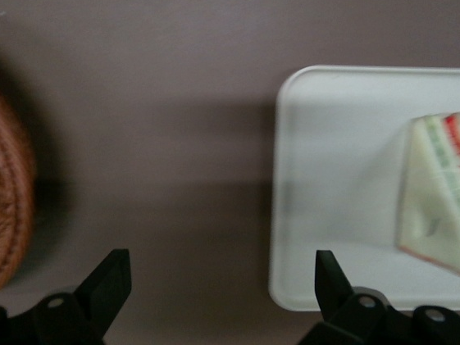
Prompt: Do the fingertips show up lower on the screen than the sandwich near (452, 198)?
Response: yes

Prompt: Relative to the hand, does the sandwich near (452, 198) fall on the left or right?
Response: right

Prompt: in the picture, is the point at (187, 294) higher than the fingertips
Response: no

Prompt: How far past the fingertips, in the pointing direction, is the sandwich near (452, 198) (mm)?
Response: 99 mm

